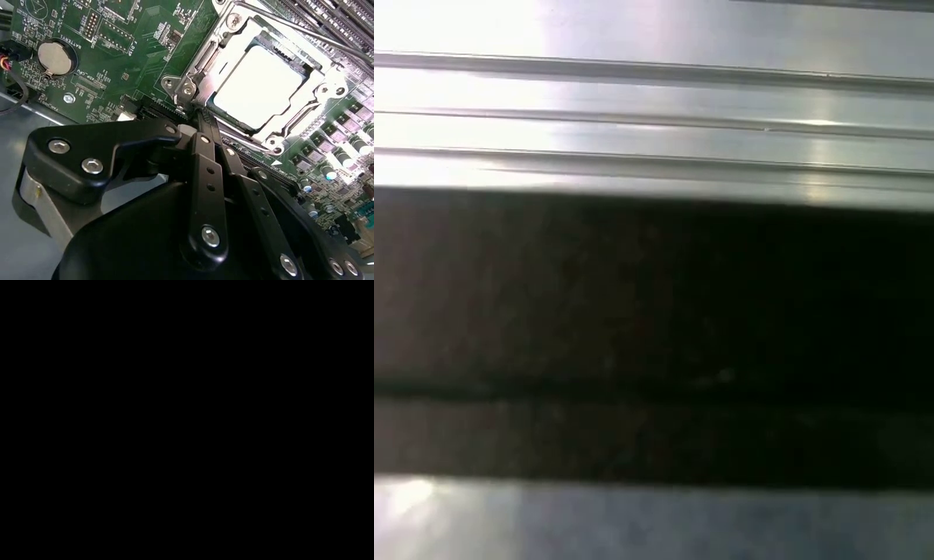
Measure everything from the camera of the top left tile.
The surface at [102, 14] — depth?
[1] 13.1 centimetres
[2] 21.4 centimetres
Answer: [1] 13.1 centimetres
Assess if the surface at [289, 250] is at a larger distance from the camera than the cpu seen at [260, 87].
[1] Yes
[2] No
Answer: [2] No
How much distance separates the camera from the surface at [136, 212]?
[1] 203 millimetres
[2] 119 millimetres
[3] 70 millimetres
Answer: [3] 70 millimetres
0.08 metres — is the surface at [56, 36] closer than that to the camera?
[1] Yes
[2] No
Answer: [2] No
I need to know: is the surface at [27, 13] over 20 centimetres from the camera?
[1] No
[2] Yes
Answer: [1] No
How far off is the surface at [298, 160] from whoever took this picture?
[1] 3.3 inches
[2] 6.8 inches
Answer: [2] 6.8 inches
